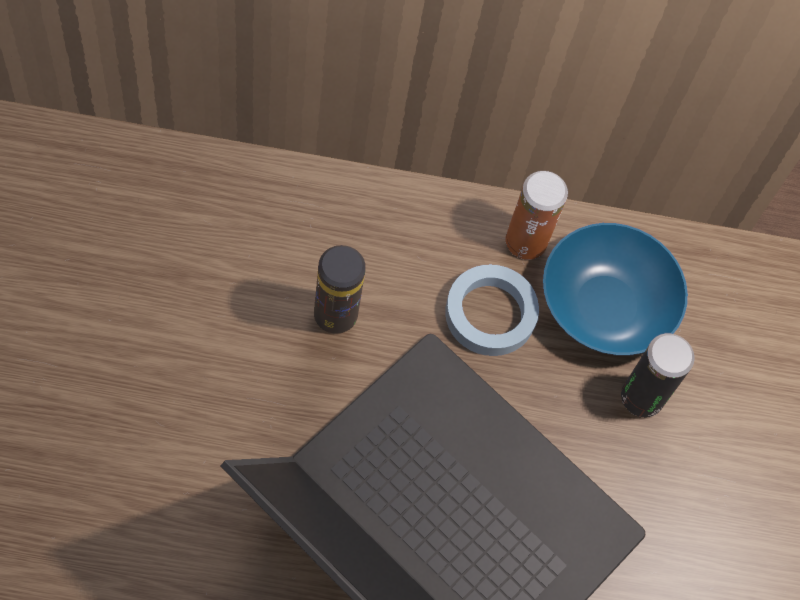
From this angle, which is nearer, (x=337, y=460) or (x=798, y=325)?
(x=337, y=460)

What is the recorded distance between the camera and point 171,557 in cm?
154.8

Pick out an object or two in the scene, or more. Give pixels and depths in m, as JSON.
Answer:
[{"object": "laptop", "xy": [441, 495], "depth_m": 1.595}, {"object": "can", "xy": [657, 375], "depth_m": 1.564}]

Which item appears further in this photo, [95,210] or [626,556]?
[95,210]

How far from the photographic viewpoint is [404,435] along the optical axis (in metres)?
1.621

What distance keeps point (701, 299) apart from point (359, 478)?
0.491m

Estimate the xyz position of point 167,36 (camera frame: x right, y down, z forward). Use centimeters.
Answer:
(-35.9, -40.7, 217.6)

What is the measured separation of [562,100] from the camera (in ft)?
7.142

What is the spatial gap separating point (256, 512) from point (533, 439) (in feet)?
1.081

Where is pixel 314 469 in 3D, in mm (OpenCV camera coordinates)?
(-97, 192, 1595)

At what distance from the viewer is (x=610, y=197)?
2.411 meters

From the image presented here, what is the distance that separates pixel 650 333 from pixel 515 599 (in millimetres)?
370

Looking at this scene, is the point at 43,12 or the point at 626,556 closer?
the point at 626,556

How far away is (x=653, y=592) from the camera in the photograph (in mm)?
1583

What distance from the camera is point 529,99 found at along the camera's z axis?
2187 mm

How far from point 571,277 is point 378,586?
1.651ft

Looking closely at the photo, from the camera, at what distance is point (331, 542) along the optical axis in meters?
1.427

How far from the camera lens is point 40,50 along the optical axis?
2.261 m
